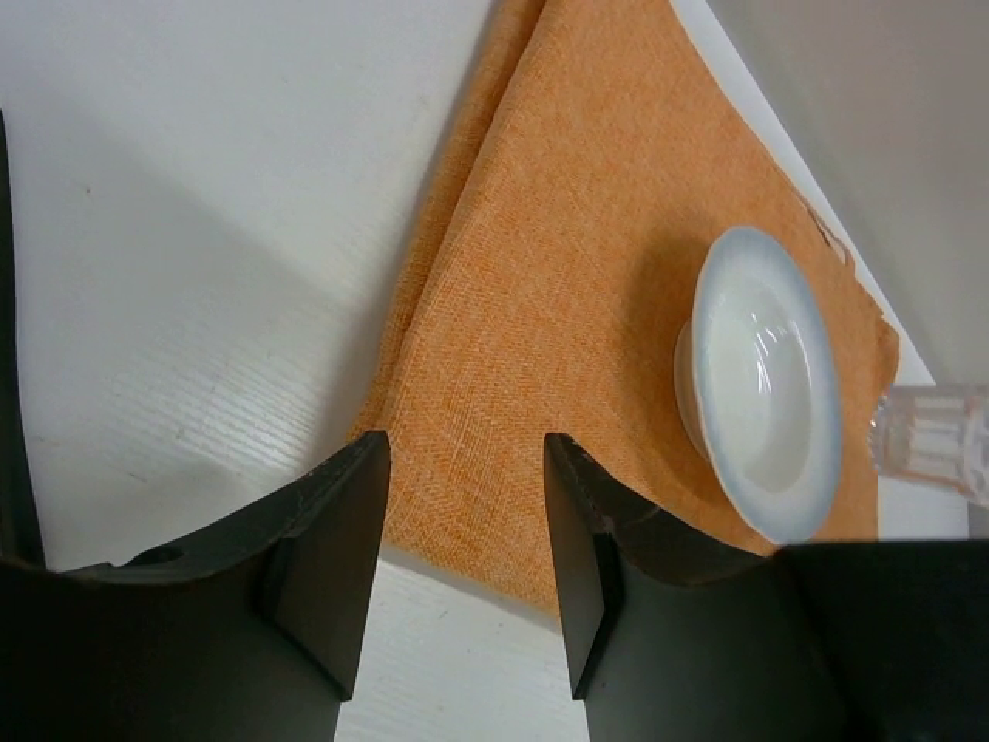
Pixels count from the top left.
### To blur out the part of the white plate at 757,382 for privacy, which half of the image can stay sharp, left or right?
left

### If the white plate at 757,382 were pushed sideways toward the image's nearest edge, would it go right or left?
right

